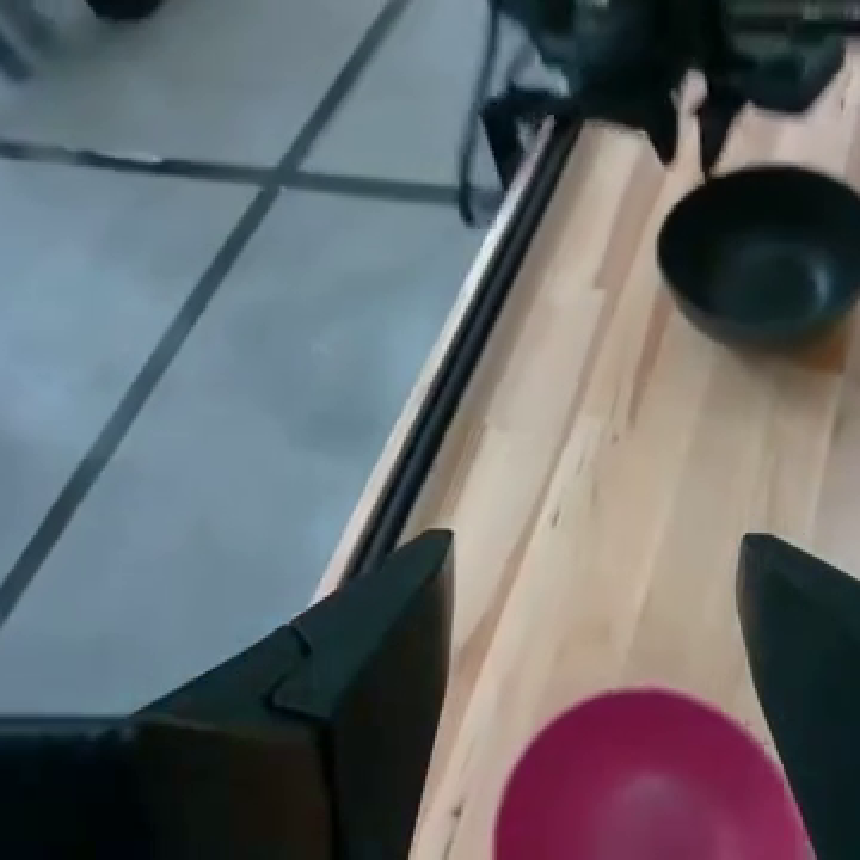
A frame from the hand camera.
in-hand camera vertical offset from the gripper's centerline to the magenta bowl at <648, 777> (centimeters)	down: 26
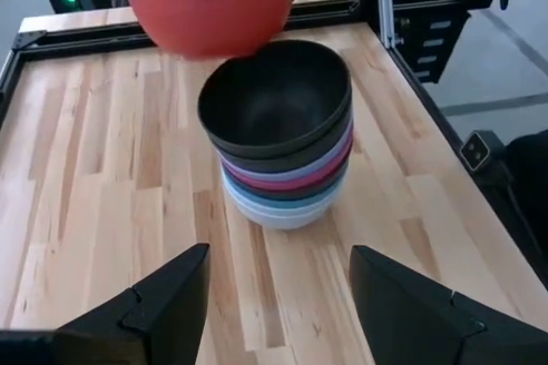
in-hand camera vertical offset from the gripper's centerline to the red bowl at <209, 22> (centimeters)	up: 9
